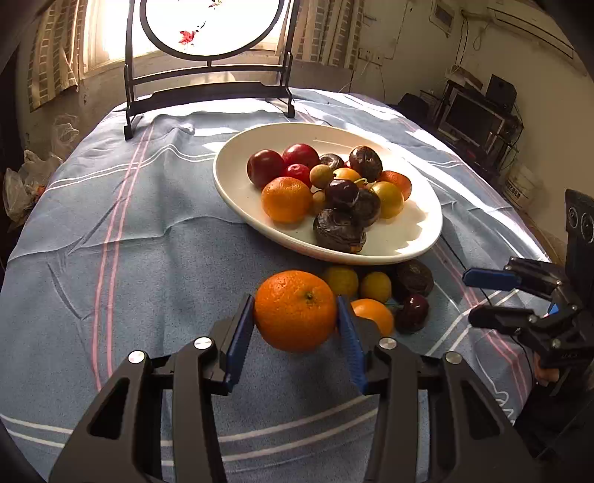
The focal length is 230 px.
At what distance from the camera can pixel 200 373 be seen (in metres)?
0.060

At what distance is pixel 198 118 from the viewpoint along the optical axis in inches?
14.64

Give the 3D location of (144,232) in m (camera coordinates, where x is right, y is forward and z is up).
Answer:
(-0.138, 0.177, 0.011)

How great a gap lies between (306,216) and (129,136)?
0.378 m

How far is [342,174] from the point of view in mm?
213

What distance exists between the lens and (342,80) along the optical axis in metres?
1.036

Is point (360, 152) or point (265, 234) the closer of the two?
point (265, 234)

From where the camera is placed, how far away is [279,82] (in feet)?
1.423

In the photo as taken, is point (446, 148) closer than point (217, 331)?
No

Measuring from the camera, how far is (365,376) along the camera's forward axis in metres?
0.063

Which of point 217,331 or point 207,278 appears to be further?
point 207,278

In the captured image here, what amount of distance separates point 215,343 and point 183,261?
10.3cm

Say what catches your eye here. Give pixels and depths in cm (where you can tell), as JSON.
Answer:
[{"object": "cream wall", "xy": [549, 93]}, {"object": "monitor", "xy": [471, 118], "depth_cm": 102.7}, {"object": "white plate", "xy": [237, 186], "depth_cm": 21.8}, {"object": "round painted screen", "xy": [211, 25]}, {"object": "blue striped tablecloth", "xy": [130, 230], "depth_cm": 17.5}, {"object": "large orange", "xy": [295, 310], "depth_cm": 10.2}]

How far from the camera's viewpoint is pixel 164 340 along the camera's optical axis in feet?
0.405

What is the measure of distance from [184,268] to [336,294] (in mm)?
114

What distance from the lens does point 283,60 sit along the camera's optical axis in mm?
389

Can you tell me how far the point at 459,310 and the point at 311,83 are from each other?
1245 mm

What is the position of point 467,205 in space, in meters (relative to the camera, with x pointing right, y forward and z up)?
(0.306, 0.315, 0.068)
